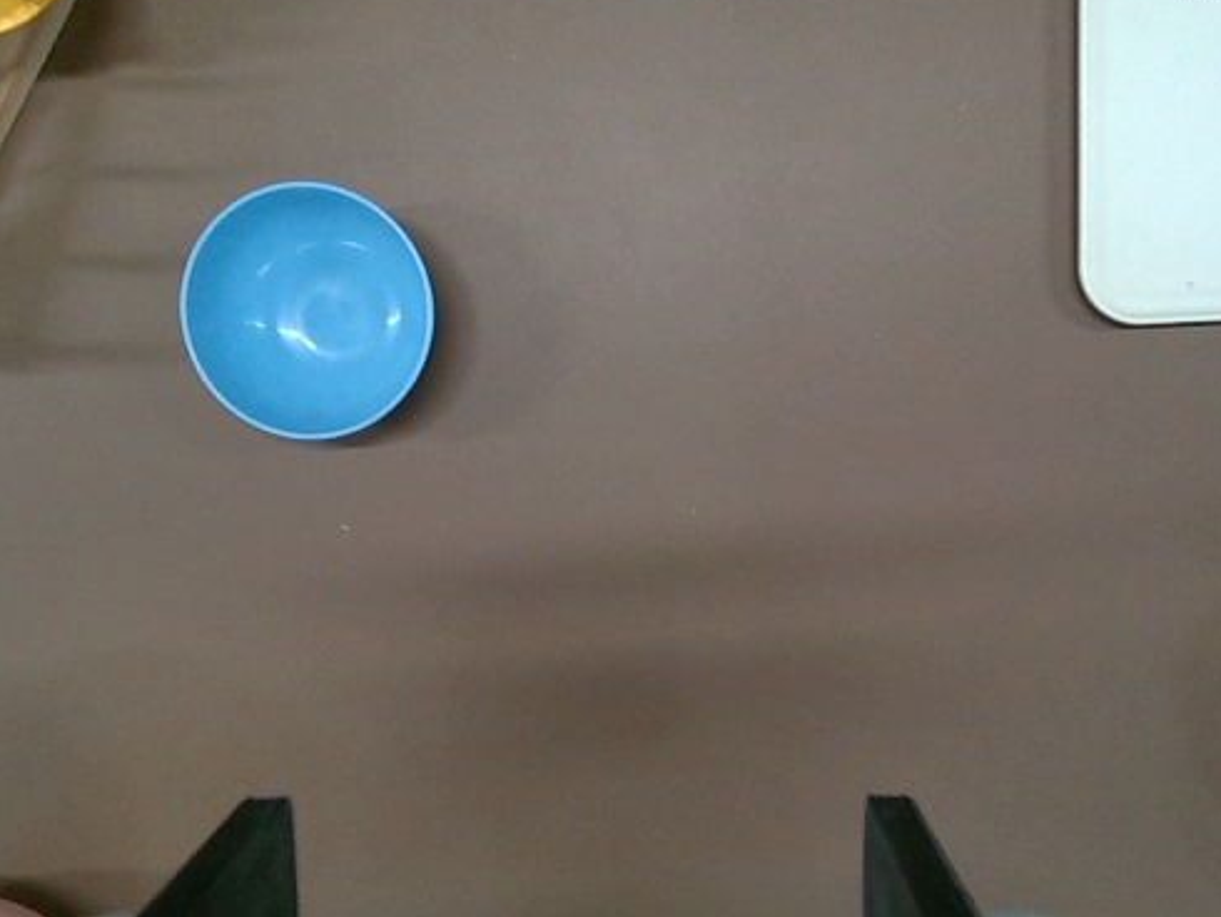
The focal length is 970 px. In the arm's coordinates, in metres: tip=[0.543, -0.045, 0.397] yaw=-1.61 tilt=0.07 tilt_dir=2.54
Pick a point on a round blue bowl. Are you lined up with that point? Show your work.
Round blue bowl: pixel (305, 290)
Spot straight below the gripper: (650, 460)
Error right in the image: about -0.192 m
Error up in the image: about 0.101 m
Image right, in the arm's axes = (cos(yaw), sin(yaw)) = (cos(-1.61), sin(-1.61)) = (-0.039, -0.999)
Image up, in the arm's axes = (-sin(yaw), cos(yaw)) = (0.999, -0.039)
Move = error right * image right + error up * image up = -0.192 * (-0.039, -0.999) + 0.101 * (0.999, -0.039) = (0.108, 0.188) m
New position = tip + move = (0.543, -0.045) + (0.108, 0.188) = (0.651, 0.143) m
Length of the move = sqrt(0.108^2 + 0.188^2) = 0.217 m
Lined up (within 0.02 m)? 0.217 >= 0.02, so no
